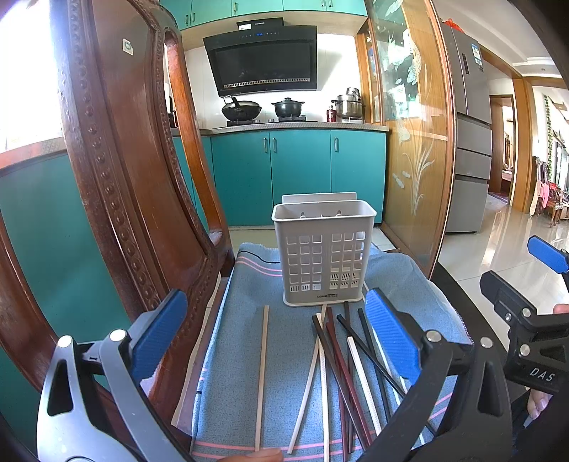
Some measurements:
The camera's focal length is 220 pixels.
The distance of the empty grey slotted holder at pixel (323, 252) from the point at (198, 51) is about 93.6 inches.
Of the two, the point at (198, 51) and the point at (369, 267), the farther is the point at (198, 51).
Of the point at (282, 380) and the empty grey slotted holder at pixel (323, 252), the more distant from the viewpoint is the empty grey slotted holder at pixel (323, 252).
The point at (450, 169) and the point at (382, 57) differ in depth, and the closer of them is the point at (450, 169).
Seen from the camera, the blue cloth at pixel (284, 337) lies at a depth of 11.4 inches.
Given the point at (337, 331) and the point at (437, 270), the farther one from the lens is the point at (437, 270).
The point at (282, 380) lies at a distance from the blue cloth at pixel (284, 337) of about 2.9 inches.
